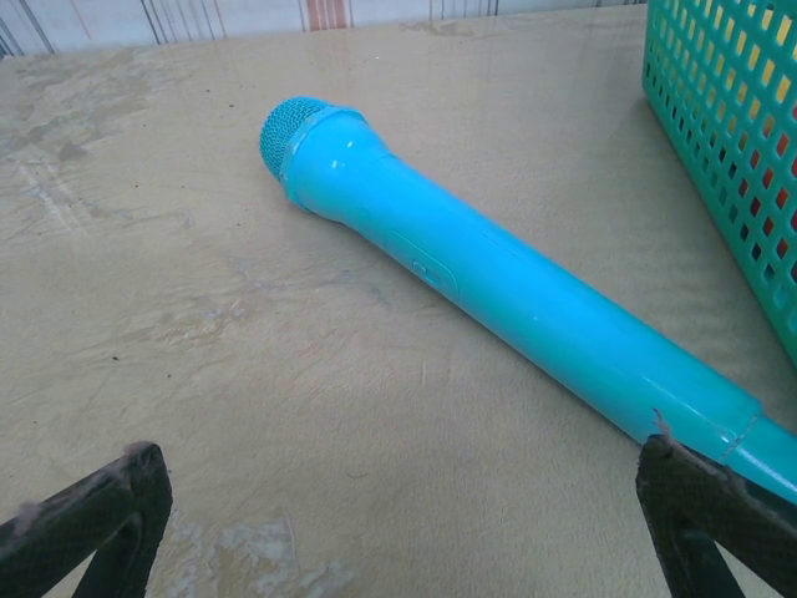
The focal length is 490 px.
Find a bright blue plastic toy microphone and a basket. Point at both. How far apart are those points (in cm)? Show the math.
Bright blue plastic toy microphone: pixel (333, 165), depth ≈ 19.7 cm
Basket: pixel (720, 56), depth ≈ 19.6 cm
Difference in the image plane ≈ 16.4 cm
Depth difference = 19.7 - 19.6 = 0.1 cm
Straight-line distance = √(difference in the image plane² + depth difference²) = √(16.4² + 0.1²) = 16.4 cm
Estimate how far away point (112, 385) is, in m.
0.182
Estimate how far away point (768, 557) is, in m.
0.063
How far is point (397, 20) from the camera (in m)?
0.399
